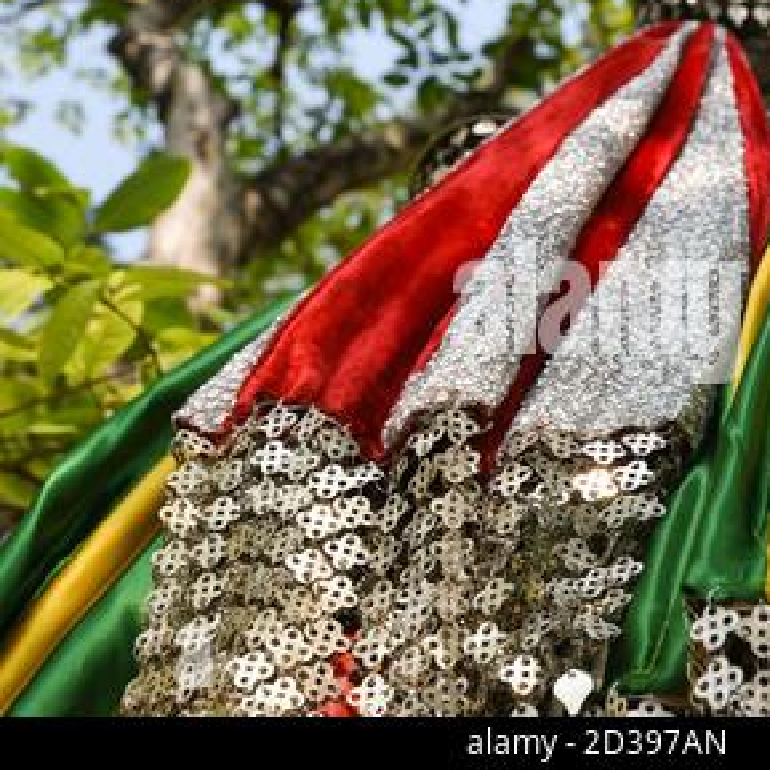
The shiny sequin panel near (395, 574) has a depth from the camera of 4.6 ft.
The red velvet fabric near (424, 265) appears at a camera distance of 5.1 ft.
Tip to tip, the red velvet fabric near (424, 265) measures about 1.1 ft.
